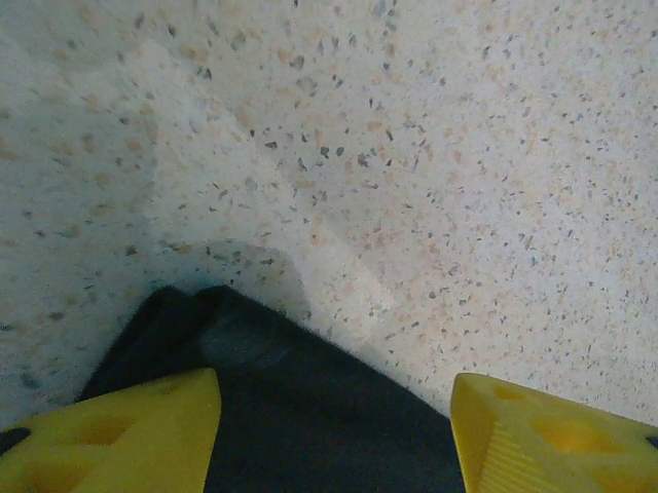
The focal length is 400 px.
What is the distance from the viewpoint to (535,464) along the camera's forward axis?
0.056 m

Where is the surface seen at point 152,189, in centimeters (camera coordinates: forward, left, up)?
(8.5, 3.7, 1.2)

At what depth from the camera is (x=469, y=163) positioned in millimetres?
131

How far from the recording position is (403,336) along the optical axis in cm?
13.1

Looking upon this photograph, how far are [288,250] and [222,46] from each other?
0.162ft

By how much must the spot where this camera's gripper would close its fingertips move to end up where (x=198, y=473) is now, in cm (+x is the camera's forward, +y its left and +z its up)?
(-1.1, 2.8, -1.3)

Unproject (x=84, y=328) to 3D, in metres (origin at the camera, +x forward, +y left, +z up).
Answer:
(0.083, 0.051, -0.017)

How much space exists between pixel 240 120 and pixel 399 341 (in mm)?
84

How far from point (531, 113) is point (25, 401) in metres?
0.167

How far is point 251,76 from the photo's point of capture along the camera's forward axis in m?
0.091

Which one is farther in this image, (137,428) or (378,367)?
(378,367)

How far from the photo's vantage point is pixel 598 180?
17.4 cm

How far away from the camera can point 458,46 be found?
0.120 metres

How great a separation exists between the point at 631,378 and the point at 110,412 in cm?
27.8

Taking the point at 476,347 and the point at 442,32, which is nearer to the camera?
the point at 442,32

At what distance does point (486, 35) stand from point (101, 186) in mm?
119

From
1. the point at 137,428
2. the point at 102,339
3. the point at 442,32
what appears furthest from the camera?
the point at 442,32

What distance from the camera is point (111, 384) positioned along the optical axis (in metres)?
0.086

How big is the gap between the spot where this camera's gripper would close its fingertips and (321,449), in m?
0.039

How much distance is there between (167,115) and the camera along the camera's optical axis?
0.083 metres

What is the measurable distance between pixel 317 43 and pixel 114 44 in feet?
0.147

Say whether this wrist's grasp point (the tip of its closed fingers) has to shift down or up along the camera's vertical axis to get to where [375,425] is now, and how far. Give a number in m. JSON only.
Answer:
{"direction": "down", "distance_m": 0.025}

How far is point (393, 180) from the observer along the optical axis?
117 millimetres

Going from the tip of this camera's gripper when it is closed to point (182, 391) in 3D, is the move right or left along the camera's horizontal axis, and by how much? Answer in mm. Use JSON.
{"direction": "left", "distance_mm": 30}

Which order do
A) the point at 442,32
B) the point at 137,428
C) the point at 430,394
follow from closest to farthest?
the point at 137,428 → the point at 442,32 → the point at 430,394

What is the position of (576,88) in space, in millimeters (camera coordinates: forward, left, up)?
(153, -96, 61)

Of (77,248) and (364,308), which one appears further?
(364,308)
